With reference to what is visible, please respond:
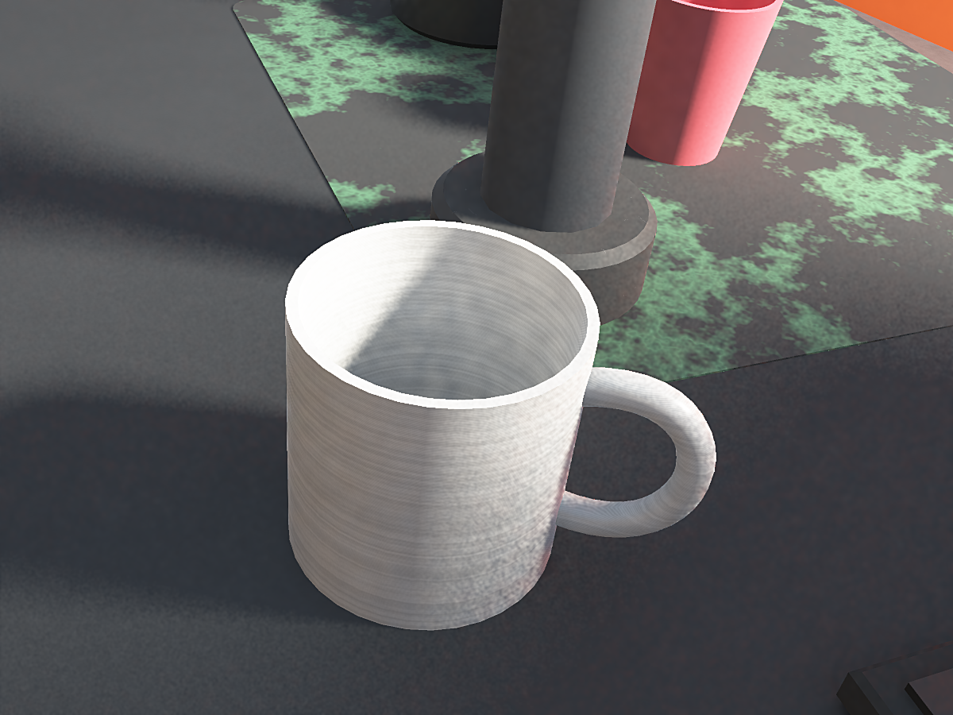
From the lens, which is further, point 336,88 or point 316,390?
point 336,88

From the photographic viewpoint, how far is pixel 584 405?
26.4 centimetres

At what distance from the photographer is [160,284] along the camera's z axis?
0.388 m

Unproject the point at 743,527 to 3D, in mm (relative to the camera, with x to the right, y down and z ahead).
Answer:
(82, 52, 322)

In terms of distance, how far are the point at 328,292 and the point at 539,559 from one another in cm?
9.3

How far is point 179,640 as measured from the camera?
270 mm

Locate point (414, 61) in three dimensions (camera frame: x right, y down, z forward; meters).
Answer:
(-0.033, -0.159, 0.563)

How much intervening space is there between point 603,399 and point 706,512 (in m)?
0.085

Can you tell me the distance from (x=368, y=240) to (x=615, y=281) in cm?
12.2

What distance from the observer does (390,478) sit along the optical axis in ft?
0.807

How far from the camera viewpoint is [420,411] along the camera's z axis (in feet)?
0.759

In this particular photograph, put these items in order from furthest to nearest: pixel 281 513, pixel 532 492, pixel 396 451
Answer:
pixel 281 513 → pixel 532 492 → pixel 396 451

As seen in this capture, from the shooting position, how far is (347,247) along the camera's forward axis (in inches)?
11.00

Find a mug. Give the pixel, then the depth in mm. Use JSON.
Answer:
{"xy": [453, 470], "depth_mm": 243}

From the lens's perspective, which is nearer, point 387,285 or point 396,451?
point 396,451

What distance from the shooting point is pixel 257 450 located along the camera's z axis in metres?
0.326

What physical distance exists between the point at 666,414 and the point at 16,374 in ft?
0.701

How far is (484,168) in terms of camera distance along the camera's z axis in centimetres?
38.4
